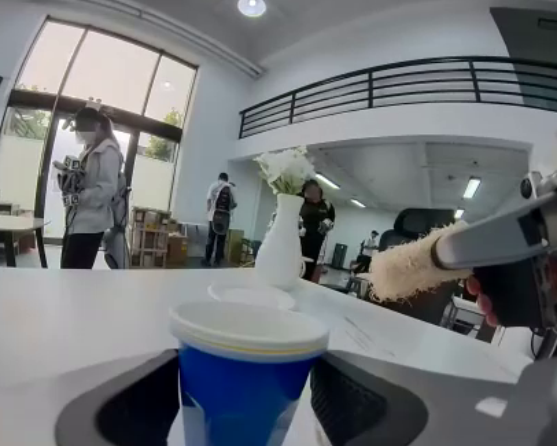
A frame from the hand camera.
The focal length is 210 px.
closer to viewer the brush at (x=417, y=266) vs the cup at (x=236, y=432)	The cup.
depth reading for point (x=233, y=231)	4.64 m.
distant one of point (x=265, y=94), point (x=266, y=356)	Point (x=265, y=94).
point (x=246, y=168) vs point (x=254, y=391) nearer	Point (x=254, y=391).
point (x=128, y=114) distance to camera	3.16 m.
